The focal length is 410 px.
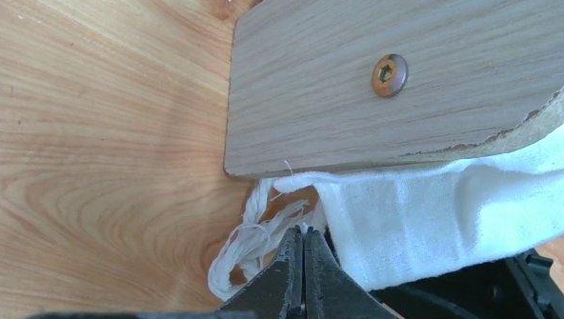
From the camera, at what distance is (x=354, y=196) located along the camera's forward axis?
0.451 ft

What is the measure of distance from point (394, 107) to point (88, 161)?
115mm

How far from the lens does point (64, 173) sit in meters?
0.154

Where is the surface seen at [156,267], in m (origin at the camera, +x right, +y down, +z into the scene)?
(-0.051, 0.044, 0.169)

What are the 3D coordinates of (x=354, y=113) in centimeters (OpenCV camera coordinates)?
(2.3, -1.4, 12.8)

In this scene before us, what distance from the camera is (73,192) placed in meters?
0.155

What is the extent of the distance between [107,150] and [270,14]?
86mm

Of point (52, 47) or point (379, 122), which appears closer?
point (379, 122)

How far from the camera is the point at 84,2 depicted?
6.53 inches

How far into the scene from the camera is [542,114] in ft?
0.275

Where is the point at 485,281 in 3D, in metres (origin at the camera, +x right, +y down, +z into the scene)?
(0.078, 0.047, 0.150)

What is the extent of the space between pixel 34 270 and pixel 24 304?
1.1 centimetres

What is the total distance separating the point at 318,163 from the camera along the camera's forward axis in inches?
5.43

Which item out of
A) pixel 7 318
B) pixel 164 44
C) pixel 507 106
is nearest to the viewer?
pixel 507 106

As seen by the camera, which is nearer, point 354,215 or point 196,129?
point 354,215

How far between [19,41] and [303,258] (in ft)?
0.410

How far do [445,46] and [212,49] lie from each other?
0.119 meters

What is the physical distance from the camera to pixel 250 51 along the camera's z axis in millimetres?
185

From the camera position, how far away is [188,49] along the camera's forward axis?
0.188m

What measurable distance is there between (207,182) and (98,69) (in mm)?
62

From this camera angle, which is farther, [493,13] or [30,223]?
[30,223]

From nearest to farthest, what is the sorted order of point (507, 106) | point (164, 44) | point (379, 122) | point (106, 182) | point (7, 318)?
point (507, 106) < point (379, 122) < point (7, 318) < point (106, 182) < point (164, 44)

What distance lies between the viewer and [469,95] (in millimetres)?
96
